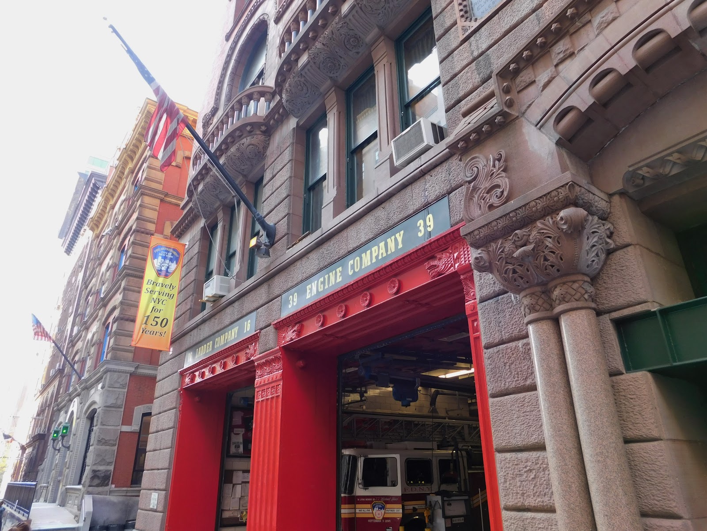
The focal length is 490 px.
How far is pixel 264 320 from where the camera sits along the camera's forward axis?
9930 mm

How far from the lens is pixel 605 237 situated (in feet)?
13.9

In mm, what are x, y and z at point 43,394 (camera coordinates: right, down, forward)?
(-31811, 13219, 50000)

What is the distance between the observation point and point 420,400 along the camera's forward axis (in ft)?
60.2

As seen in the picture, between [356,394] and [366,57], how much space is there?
39.6ft

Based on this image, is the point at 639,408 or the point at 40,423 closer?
the point at 639,408

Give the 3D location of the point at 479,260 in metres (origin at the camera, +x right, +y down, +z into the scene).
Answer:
(1.23, -0.05, 4.77)

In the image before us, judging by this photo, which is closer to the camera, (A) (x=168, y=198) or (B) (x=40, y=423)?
(A) (x=168, y=198)

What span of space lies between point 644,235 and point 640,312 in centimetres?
82

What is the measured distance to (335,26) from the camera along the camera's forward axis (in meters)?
9.15

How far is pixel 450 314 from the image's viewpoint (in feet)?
23.6

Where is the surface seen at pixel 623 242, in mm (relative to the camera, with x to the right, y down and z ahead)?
(2322, -199, 4188)

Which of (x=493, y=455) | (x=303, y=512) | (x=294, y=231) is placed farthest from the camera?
(x=294, y=231)

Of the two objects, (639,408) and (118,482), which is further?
(118,482)

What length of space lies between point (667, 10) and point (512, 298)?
2715mm

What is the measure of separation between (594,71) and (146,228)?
26374 millimetres

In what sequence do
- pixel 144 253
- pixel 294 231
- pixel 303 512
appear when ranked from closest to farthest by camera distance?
pixel 303 512
pixel 294 231
pixel 144 253

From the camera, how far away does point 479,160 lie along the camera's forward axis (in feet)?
16.8

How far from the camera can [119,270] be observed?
2748cm

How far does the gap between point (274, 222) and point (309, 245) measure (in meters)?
1.96

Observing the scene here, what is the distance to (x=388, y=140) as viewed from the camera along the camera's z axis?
7938 mm

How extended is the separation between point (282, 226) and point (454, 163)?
490 centimetres

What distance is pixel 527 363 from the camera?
182 inches
